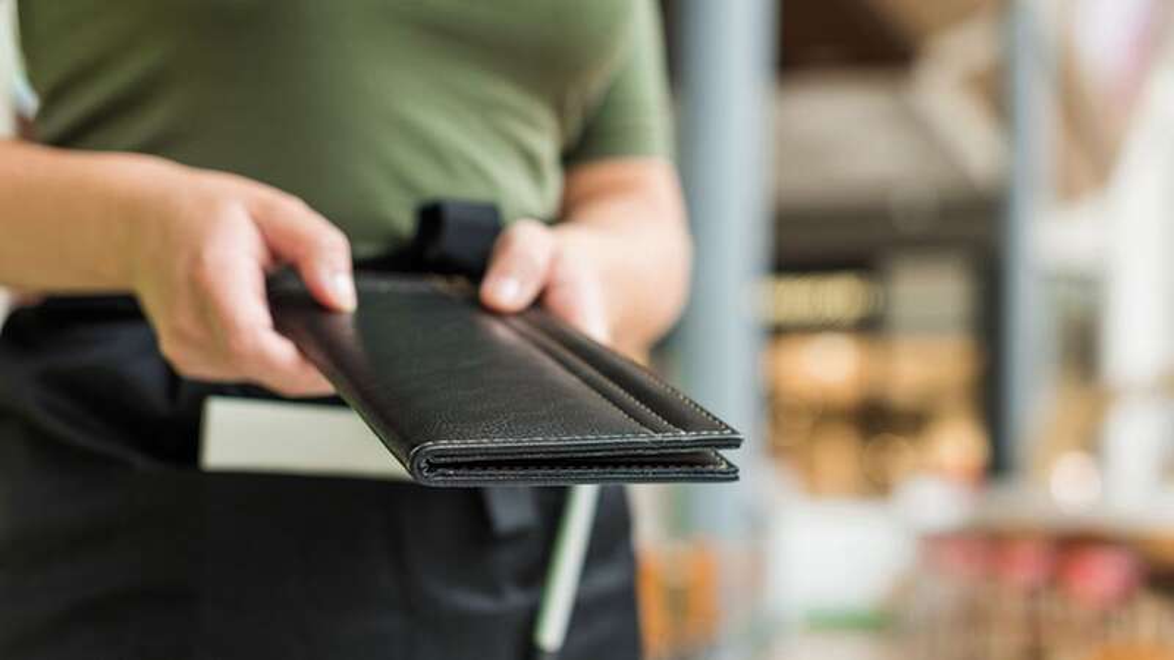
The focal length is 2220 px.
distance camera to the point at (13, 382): 1.075 m
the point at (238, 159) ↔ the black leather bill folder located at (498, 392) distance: 0.224 m
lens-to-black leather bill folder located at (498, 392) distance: 0.961 m
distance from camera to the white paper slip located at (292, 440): 1.074 m
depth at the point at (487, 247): 1.113 m
